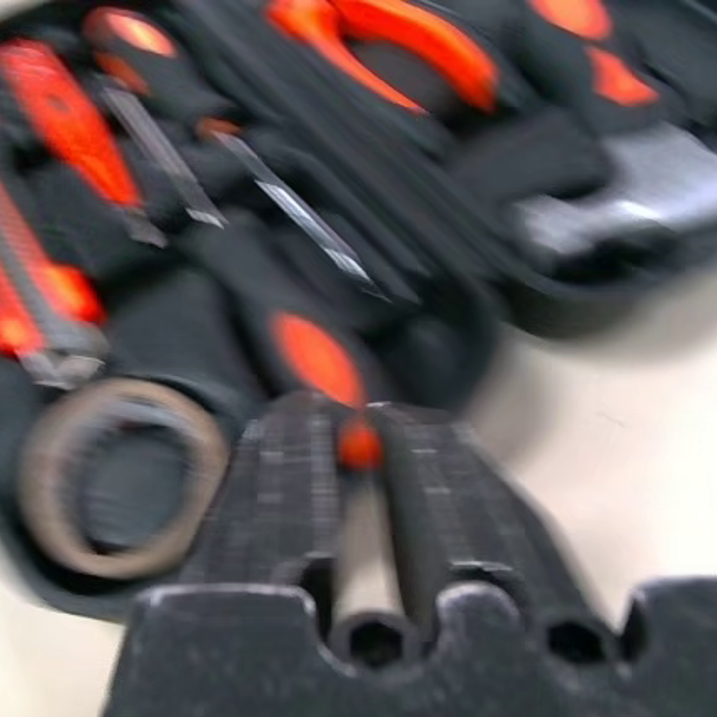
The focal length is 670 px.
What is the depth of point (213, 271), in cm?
20.0
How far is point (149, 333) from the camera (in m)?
0.191
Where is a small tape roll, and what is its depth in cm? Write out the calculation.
Location: (79, 425)
Edge pixels: (73, 569), (160, 384)
Apparent size = √((160 - 73)² + (569 - 384)²) = 204 px
True size ≈ 5.2 cm
Depth = focal length · true size / apparent size = 670 · 5.2 / 204 = 17.1 cm
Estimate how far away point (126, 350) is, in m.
0.190
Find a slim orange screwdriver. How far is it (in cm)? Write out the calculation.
Location: (49, 92)
Edge pixels: (63, 158), (106, 127)
Apparent size = √((106 - 63)² + (158 - 127)²) = 53 px
True size ≈ 2.0 cm
Depth = focal length · true size / apparent size = 670 · 2.0 / 53 = 25.3 cm
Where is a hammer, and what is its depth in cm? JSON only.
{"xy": [676, 184], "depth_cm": 18.8}
